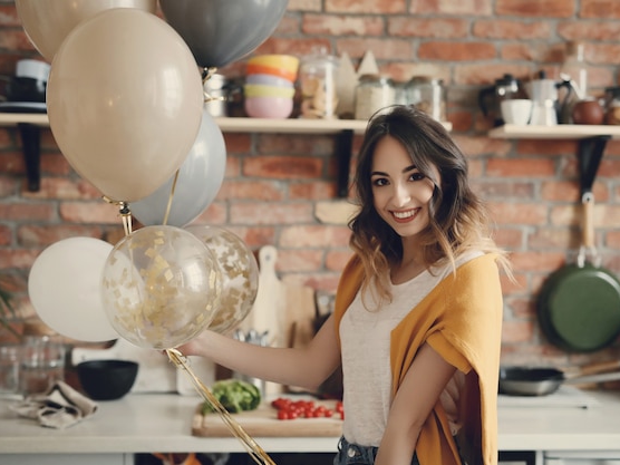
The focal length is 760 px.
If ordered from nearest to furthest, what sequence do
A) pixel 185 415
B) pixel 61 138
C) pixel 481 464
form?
pixel 61 138
pixel 481 464
pixel 185 415

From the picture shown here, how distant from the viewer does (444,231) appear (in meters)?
1.55

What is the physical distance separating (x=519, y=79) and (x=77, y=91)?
6.05 feet

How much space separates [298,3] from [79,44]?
157 centimetres

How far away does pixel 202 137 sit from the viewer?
4.65 feet

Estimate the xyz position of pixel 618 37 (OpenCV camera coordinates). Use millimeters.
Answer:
(1049, -664, 2576)

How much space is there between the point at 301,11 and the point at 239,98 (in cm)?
37

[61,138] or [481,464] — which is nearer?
[61,138]

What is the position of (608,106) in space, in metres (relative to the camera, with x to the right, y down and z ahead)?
(0.97, -0.41, 2.46)

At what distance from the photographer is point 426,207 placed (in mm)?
1558

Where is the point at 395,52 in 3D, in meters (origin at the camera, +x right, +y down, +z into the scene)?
(0.29, -0.60, 2.56)

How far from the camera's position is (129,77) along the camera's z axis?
1.06 m

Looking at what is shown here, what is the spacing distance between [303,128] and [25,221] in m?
0.97

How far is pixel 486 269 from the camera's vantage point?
148cm

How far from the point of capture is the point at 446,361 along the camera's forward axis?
145 centimetres

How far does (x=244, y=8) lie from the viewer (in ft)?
4.16

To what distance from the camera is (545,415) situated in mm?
2223

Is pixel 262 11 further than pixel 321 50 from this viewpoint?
No

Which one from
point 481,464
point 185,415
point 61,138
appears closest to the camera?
point 61,138

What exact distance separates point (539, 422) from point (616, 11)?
1411mm

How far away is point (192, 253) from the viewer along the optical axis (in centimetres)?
117

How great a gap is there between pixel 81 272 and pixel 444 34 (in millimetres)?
1633
